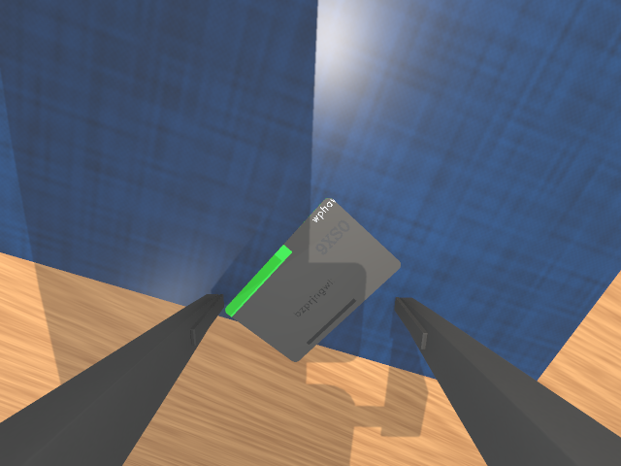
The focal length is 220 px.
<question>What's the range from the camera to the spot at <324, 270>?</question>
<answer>12 centimeters</answer>
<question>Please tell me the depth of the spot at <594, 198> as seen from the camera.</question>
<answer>11 centimeters</answer>
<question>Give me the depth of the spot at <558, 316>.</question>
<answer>12 centimeters</answer>
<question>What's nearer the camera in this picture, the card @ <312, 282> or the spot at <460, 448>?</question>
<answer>the card @ <312, 282></answer>
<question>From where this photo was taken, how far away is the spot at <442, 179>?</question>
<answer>11 centimeters</answer>
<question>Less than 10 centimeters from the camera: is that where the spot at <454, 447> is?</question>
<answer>no</answer>
